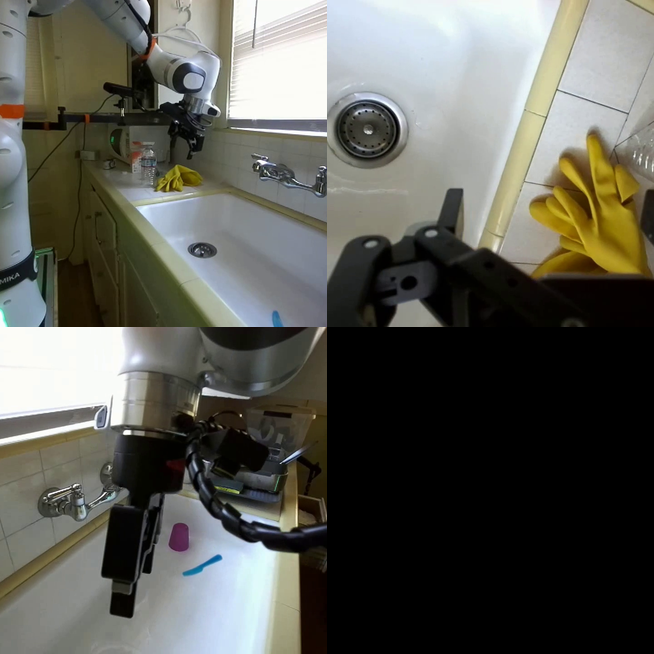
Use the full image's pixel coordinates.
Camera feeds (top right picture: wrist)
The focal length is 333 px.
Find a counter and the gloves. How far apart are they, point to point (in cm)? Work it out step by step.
Counter: pixel (600, 50), depth ≈ 36.1 cm
Gloves: pixel (611, 227), depth ≈ 38.2 cm
Difference in the image plane ≈ 19.7 cm
Depth difference = 38.2 − 36.1 = 2.1 cm
Straight-line distance = √(difference in the image plane² + depth difference²) = √(19.7² + 2.1²) = 19.8 cm
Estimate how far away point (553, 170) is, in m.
0.398
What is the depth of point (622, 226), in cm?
38.2
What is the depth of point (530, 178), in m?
0.390
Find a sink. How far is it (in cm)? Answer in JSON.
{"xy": [450, 109], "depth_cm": 49.2}
